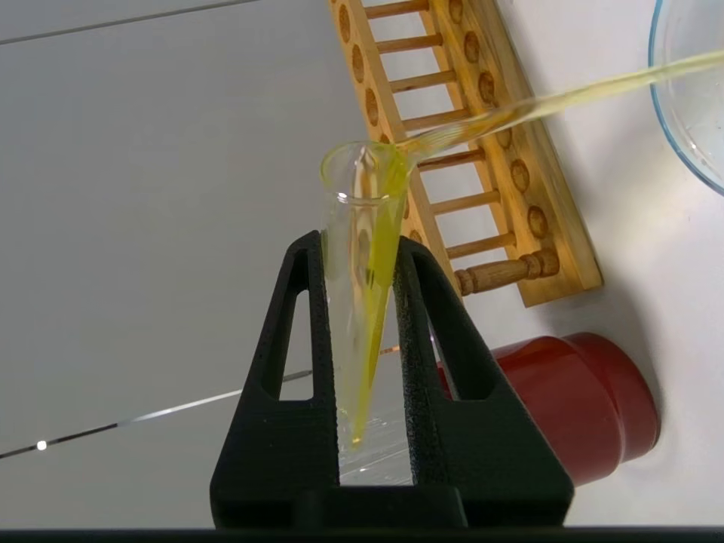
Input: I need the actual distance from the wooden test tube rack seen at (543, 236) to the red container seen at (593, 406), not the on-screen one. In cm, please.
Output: 9.5
